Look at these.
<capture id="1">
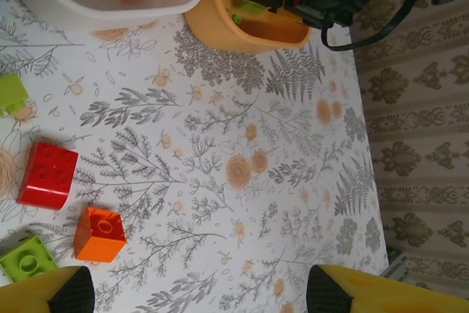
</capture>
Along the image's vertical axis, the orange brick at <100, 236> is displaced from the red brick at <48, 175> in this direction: down.
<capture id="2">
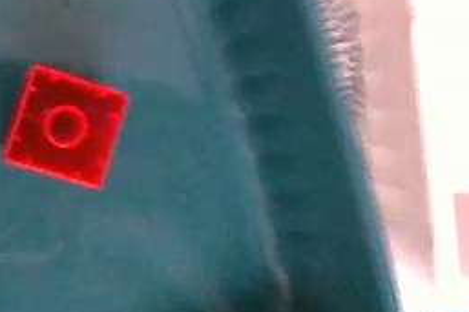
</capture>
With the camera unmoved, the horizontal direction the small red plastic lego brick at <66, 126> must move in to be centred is right.
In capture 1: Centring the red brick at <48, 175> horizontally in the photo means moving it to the right.
